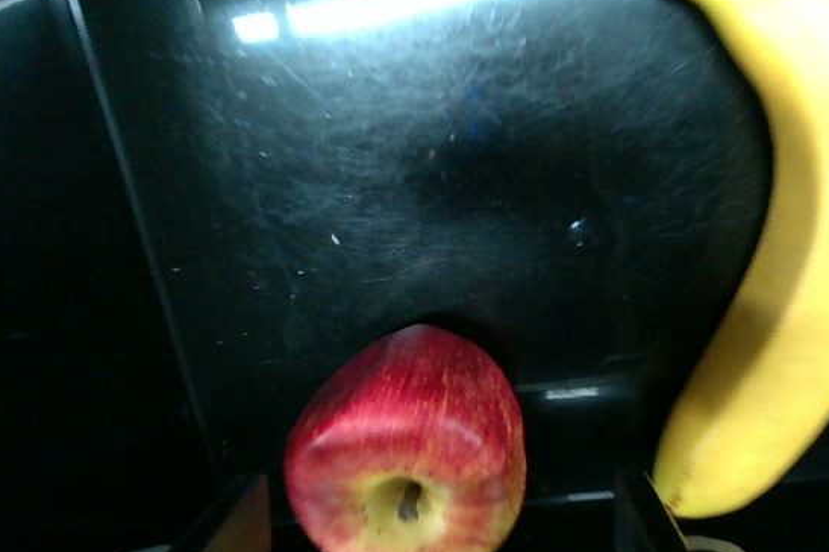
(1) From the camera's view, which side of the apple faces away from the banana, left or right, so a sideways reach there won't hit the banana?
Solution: Left.
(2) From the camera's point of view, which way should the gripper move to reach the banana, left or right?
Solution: Right.
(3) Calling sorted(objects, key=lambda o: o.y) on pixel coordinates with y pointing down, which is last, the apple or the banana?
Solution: The apple.
